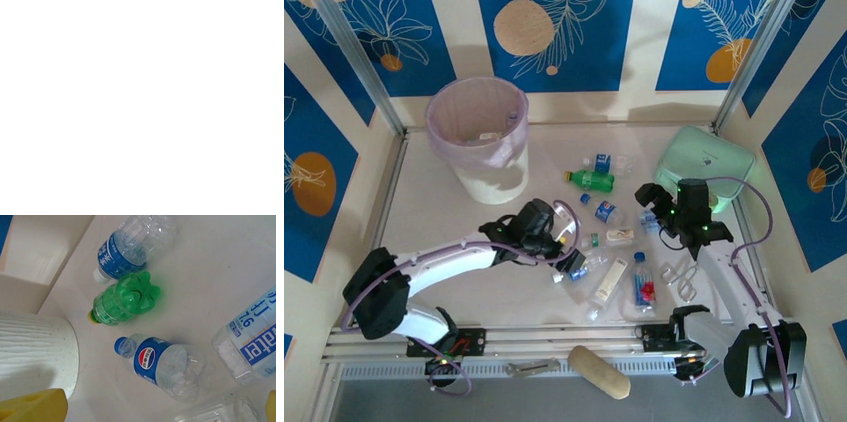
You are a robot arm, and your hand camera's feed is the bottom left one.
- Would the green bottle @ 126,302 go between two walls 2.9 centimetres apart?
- no
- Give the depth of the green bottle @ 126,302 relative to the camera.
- ~27.1 centimetres
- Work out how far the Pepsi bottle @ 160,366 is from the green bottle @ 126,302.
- ~10.1 centimetres
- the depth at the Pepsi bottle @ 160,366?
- ~22.4 centimetres
